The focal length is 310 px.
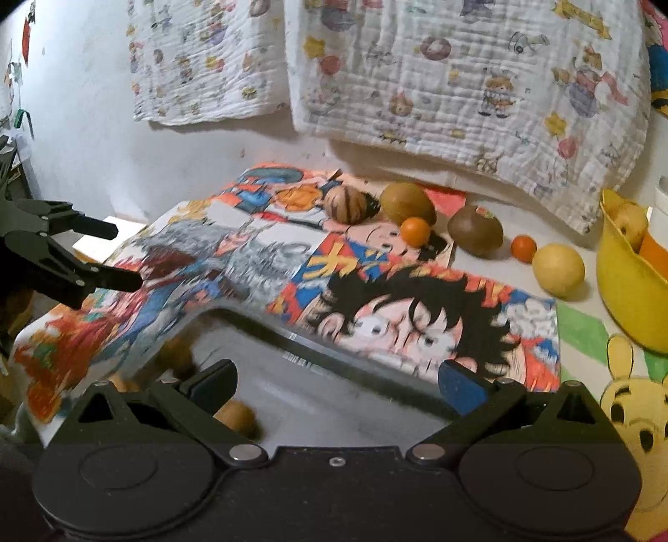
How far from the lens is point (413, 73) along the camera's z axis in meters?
0.306

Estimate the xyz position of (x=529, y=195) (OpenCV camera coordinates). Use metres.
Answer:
(0.254, -0.122, 0.346)

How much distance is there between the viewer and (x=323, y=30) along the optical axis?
11.21 inches

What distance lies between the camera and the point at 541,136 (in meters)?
0.276

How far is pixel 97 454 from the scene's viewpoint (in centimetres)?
4.3

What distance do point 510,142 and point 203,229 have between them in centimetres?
40.5

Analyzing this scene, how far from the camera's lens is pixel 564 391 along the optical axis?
0.072 meters

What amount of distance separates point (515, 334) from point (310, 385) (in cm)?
18.5

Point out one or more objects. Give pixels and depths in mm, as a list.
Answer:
- metal tray (334, 400): 213 mm
- kiwi (476, 229): 315 mm
- green-brown fruit (407, 204): 352 mm
- yellow fruit (557, 271): 261 mm
- small orange (416, 232): 336 mm

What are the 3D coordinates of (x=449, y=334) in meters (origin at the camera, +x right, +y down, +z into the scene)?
(0.095, 0.040, 0.253)

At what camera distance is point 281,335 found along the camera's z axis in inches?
9.81

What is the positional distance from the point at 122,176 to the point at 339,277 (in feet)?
3.211

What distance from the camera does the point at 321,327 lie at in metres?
0.269

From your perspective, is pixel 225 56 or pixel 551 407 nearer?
pixel 551 407

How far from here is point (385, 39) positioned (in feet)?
0.948

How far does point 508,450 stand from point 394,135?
39.4 cm

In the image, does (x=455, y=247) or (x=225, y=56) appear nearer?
(x=455, y=247)

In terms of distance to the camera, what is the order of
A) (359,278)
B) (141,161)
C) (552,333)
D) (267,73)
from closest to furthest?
(552,333), (359,278), (267,73), (141,161)
